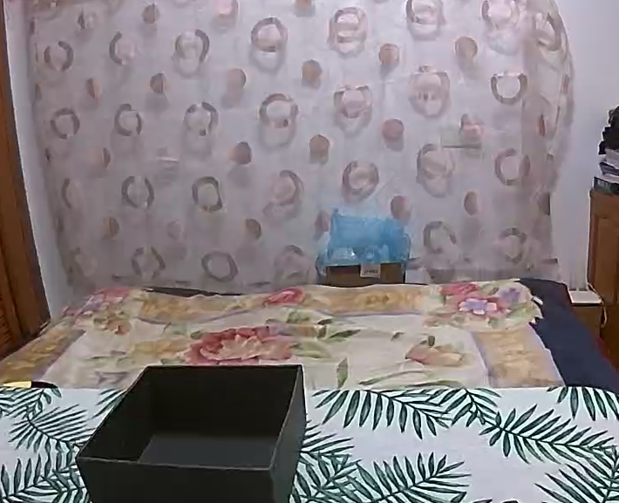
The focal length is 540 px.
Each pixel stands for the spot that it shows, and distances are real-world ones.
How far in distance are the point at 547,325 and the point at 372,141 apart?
1.147 meters

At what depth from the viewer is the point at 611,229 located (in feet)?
6.298

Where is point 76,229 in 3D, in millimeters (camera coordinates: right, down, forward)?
(-1078, -133, 2354)

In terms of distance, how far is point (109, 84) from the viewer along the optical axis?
2.180 meters

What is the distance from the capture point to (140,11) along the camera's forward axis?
2101mm

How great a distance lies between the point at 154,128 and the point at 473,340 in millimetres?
1616

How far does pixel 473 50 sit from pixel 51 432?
2.085 m

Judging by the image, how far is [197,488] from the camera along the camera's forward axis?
0.285 meters

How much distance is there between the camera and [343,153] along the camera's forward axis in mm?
2200

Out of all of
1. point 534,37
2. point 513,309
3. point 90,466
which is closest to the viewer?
point 90,466

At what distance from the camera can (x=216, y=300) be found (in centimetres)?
161.2

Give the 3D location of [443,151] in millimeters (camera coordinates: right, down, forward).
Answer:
(545, -423, 2139)

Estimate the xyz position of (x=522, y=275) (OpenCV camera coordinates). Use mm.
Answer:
(904, 70, 2163)

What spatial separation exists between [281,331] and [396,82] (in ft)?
4.093

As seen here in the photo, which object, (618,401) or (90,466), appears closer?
(90,466)

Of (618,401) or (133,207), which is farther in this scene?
(133,207)

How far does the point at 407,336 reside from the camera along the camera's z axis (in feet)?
4.188

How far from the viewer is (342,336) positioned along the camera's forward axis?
1.304 m

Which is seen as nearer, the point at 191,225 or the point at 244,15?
the point at 244,15

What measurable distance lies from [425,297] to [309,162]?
929 millimetres

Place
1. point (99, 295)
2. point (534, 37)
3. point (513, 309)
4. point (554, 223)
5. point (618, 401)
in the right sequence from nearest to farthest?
1. point (618, 401)
2. point (513, 309)
3. point (99, 295)
4. point (534, 37)
5. point (554, 223)

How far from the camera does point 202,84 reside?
2.159 metres

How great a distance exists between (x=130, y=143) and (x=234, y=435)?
206.5cm
